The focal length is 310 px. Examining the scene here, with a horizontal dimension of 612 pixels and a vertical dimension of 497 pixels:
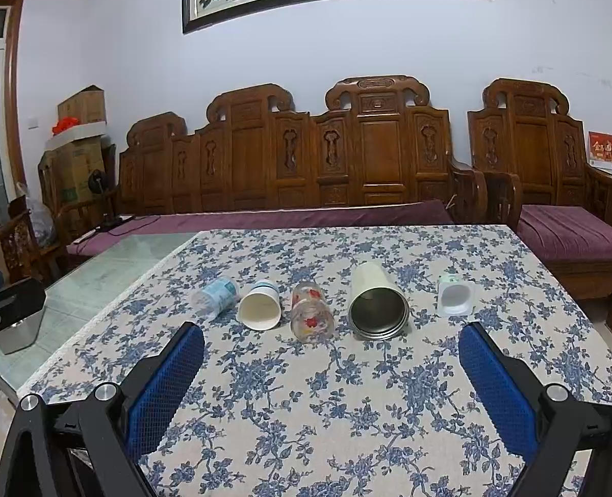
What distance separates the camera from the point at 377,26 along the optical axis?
1290mm

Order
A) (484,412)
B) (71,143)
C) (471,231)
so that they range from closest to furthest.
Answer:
1. (484,412)
2. (471,231)
3. (71,143)

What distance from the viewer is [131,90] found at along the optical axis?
177.6 centimetres

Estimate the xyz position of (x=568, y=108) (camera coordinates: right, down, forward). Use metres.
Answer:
(1.377, -0.739, 1.099)

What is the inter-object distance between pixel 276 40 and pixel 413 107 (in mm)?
835

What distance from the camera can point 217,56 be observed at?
1.556 meters

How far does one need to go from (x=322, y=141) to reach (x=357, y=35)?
24.23 inches

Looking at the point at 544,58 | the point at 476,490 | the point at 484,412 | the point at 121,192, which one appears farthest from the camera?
the point at 121,192

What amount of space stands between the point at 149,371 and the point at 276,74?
5.712 ft

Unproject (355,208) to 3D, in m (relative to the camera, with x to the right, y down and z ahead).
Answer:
(0.231, -0.190, 1.462)

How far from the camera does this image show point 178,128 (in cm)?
175.6

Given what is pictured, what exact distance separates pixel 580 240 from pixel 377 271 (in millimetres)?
890

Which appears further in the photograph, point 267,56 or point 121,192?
point 121,192

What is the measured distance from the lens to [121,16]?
1580 mm

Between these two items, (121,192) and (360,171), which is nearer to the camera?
(360,171)

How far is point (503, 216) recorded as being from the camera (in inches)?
36.51

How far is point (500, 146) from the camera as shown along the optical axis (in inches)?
50.65

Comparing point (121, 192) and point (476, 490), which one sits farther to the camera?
point (121, 192)

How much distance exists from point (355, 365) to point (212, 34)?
1922mm

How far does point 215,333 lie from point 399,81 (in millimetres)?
1424

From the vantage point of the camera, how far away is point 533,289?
1.628 feet

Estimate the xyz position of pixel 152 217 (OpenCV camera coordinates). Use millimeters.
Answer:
(-962, -183, 1796)

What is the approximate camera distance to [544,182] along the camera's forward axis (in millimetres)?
1231
